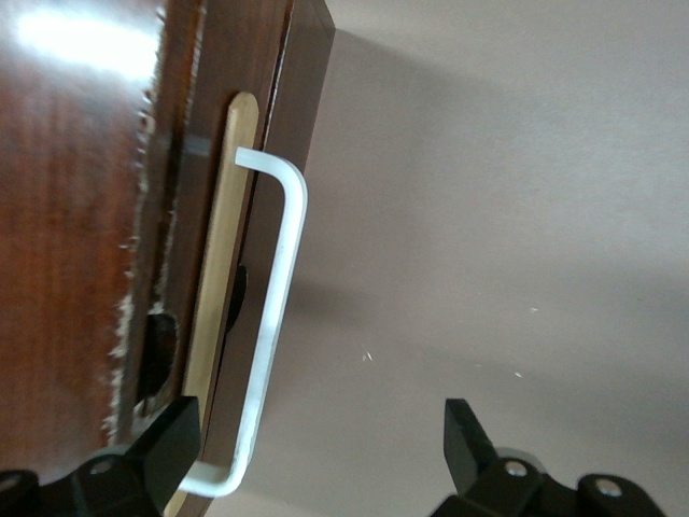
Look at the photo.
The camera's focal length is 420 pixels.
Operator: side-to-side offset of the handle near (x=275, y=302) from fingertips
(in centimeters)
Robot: 2.0 cm left, more or less.
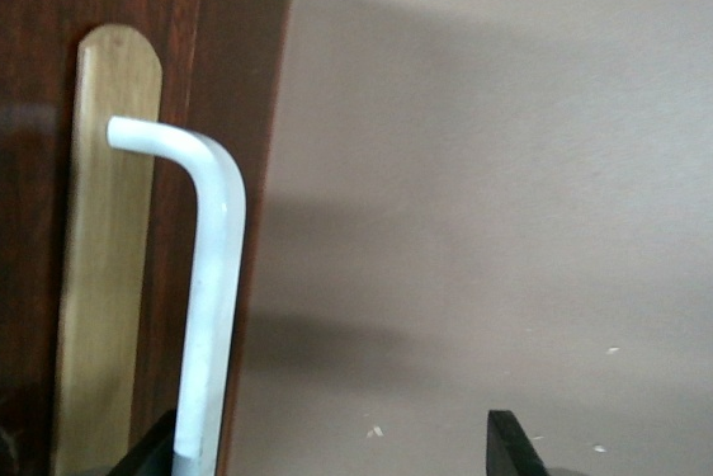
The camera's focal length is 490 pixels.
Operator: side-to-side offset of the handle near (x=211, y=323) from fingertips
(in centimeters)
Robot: 2.9 cm left, more or less.
